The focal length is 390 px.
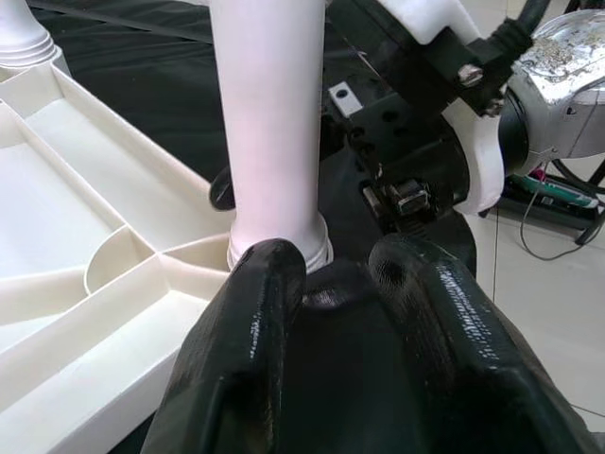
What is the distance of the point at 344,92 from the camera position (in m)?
0.19

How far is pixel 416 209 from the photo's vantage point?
0.512ft

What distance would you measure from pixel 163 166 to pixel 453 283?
238mm

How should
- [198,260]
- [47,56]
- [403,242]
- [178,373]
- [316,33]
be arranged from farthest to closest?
[47,56], [198,260], [316,33], [403,242], [178,373]

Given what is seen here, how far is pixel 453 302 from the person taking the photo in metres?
0.06

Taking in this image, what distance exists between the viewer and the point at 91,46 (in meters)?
0.47

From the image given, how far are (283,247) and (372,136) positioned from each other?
84 mm

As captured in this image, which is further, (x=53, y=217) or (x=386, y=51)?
(x=53, y=217)

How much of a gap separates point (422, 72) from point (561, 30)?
0.10m

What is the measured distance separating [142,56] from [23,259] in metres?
0.31

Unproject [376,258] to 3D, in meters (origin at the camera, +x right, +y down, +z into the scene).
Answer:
(0.017, 0.008, 0.095)

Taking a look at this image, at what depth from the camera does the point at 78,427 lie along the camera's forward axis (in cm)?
15.5

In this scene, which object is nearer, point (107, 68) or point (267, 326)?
point (267, 326)

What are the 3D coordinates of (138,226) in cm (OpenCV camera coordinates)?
(-10.6, 0.0, 24.3)

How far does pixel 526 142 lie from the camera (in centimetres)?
16.9

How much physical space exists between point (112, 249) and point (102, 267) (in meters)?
0.01

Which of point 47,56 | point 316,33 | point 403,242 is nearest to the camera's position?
point 403,242

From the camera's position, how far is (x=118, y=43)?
0.47 metres

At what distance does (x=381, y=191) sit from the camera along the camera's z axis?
15.9 centimetres

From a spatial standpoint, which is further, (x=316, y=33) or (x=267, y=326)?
(x=316, y=33)

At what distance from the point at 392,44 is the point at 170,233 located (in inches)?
6.96

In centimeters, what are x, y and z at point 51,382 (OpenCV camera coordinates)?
(-11.8, 7.2, 17.7)

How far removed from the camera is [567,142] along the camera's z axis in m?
0.17
